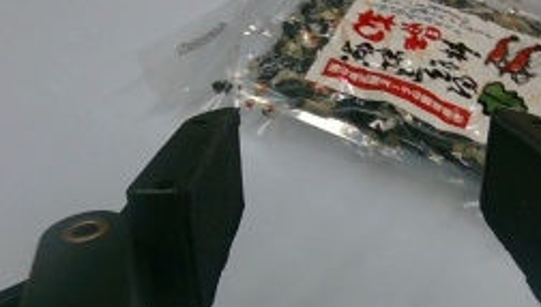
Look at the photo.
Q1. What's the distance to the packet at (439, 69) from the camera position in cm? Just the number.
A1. 23.9

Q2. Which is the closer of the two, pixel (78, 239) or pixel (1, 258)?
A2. pixel (78, 239)

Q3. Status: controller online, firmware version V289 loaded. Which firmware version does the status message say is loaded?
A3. The loaded firmware version is V289.

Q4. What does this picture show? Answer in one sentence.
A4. A clear plastic packet of dried food with a Japanese label lies on a pale surface, with the black jaws of a gripper in front of it.

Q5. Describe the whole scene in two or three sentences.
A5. Two black gripper jaws reach in from the left and right over a plain, pale grey-white surface. Beyond them, near the top, lies a transparent bag filled with dark and light dried pieces. Its white label carries red and black Japanese writing and appears upside down.

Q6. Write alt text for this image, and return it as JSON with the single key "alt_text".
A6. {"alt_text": "Black gripper jaws open in front of a clear bag of dried food with a red, black and white Japanese label on a pale surface"}

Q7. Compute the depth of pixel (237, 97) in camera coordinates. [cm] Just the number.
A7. 23.5

